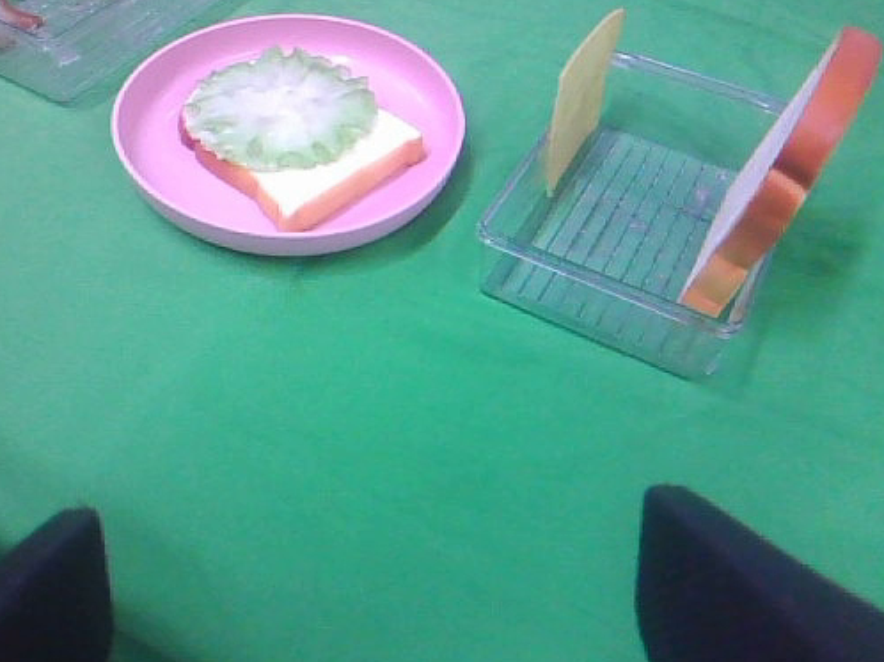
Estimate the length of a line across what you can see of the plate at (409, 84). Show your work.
Real size: about 20.1 cm
Opposite edges: (112, 134), (464, 134)
Apparent size = 464 - 112 = 352 px
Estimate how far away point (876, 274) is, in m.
0.488
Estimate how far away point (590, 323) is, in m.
0.451
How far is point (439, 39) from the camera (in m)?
0.624
